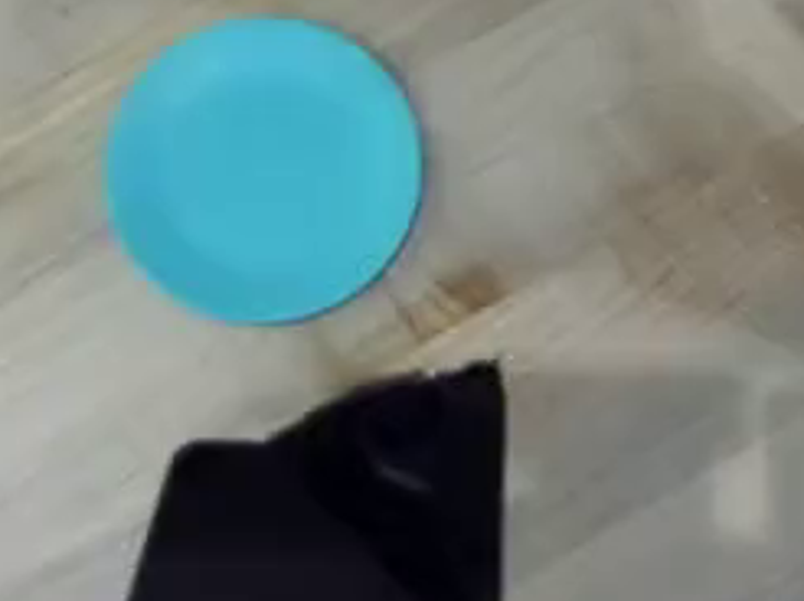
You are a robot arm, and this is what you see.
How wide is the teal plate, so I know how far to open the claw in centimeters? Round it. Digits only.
12
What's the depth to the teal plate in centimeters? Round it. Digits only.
44
